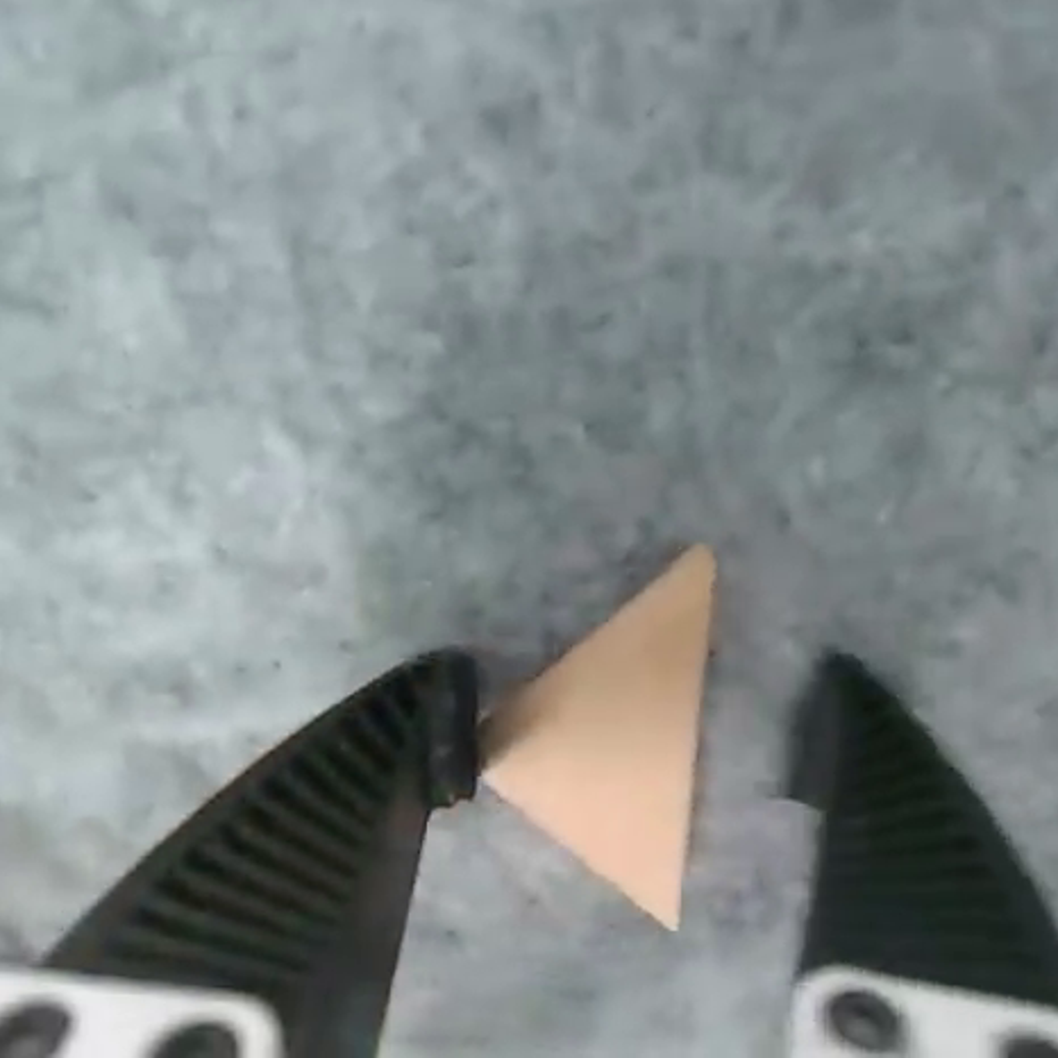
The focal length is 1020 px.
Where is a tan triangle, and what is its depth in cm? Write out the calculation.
Position in the image: (623, 752)
Opposite edges: (489, 717), (697, 738)
Size in the image = √((697 − 489)² + (738 − 717)²) = 209 px
True size ≈ 2.3 cm
Depth = focal length × true size / size in the image = 1020 × 2.3 / 209 = 11.2 cm
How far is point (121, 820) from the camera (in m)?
0.122
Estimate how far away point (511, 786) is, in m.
0.115
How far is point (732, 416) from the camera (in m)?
0.102
